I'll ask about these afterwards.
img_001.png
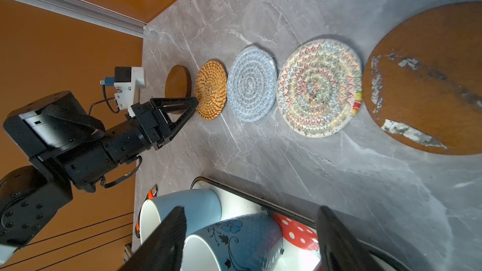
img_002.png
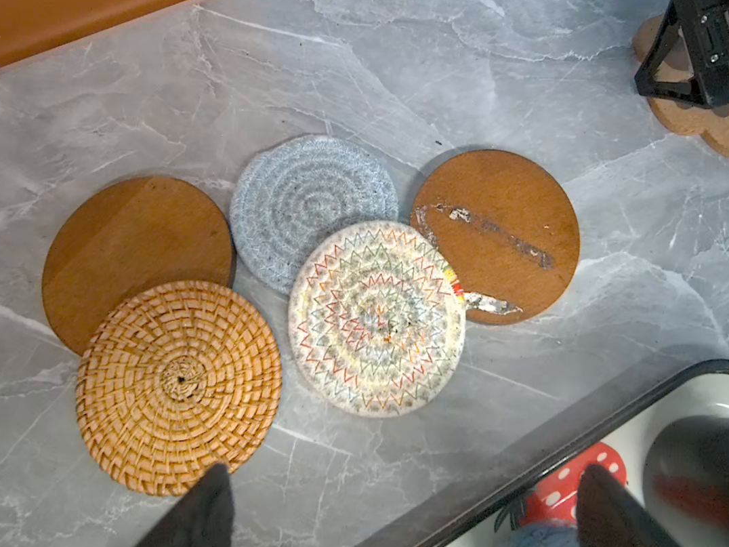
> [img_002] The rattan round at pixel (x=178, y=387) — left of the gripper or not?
yes
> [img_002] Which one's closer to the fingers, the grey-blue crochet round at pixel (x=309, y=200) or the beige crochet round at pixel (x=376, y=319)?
the beige crochet round
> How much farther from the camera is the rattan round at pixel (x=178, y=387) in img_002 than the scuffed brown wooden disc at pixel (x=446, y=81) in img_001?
111 millimetres
